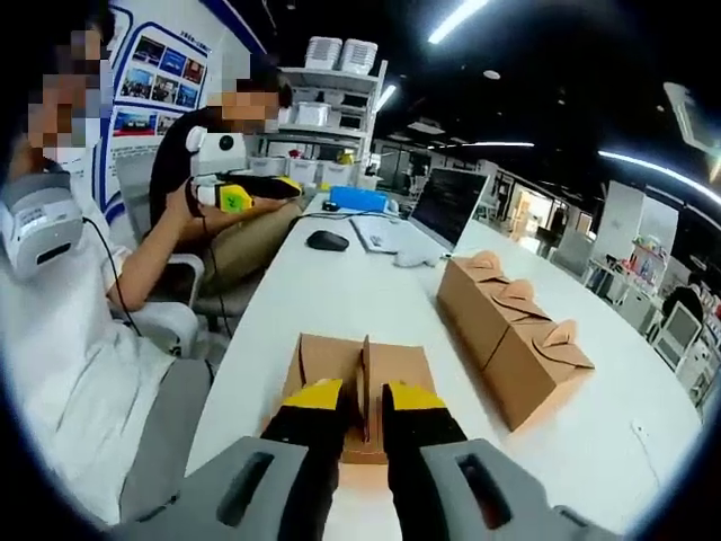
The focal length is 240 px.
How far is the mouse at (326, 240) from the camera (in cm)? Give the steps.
Physical size ≈ 9.7 cm
Edge pixels: (308, 238), (348, 243)
Apparent size = √((348 − 308)² + (243 − 238)²) = 40 px
Distance = focal length × physical size / apparent size = 240 × 9.7 / 40 = 58.2 cm
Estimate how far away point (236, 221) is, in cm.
63.6
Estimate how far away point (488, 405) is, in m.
0.211
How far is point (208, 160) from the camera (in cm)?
24.7
